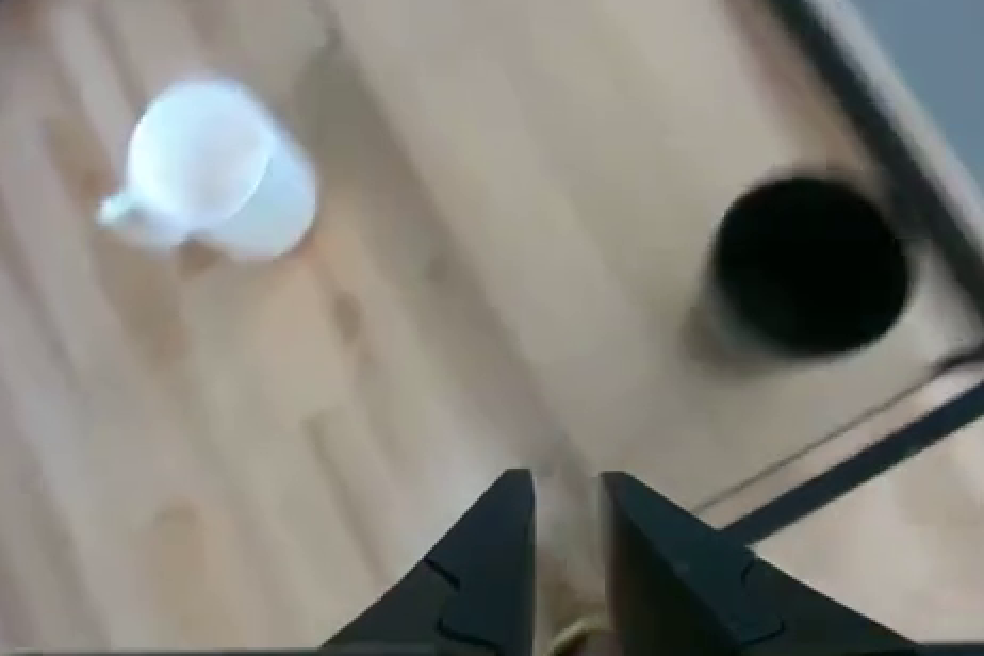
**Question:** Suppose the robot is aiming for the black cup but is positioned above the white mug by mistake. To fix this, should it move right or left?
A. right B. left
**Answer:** A

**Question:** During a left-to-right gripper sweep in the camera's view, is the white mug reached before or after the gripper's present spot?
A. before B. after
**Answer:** A

